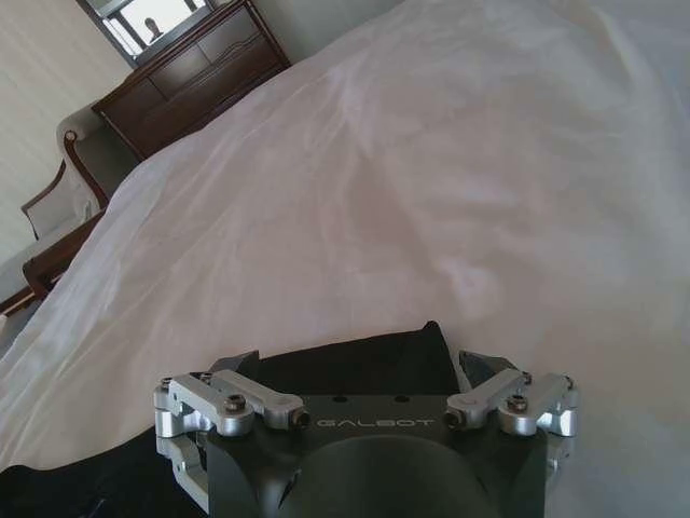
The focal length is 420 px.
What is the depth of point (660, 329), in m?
0.178
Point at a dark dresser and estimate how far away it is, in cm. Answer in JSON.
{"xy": [229, 53], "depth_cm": 248.4}
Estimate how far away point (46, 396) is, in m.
0.414
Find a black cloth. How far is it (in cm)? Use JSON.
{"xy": [127, 480], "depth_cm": 26.8}
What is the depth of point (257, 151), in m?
0.691
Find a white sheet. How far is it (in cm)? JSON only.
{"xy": [470, 167], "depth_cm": 33.5}
